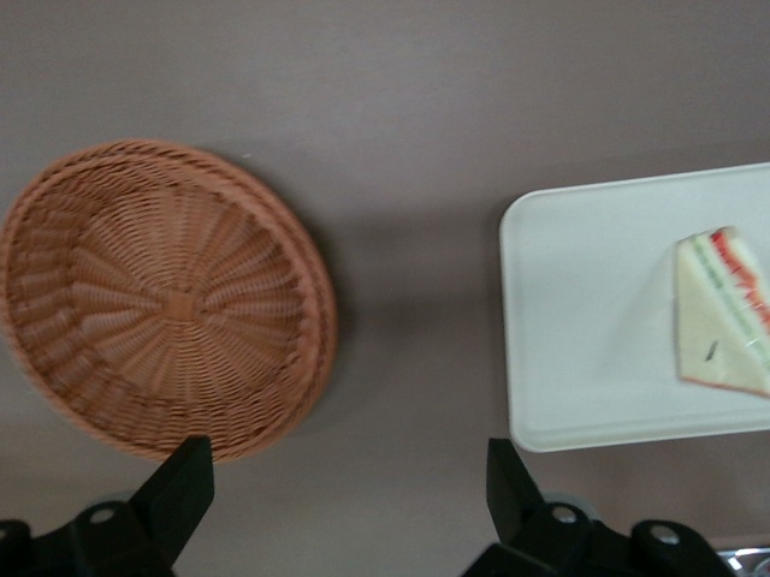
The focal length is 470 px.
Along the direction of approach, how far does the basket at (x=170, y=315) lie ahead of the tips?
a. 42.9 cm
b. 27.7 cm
b. 27.7 cm

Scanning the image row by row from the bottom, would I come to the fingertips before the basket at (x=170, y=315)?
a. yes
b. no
a. yes

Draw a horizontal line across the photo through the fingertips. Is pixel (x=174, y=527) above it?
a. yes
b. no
b. no

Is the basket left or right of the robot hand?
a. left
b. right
a. left

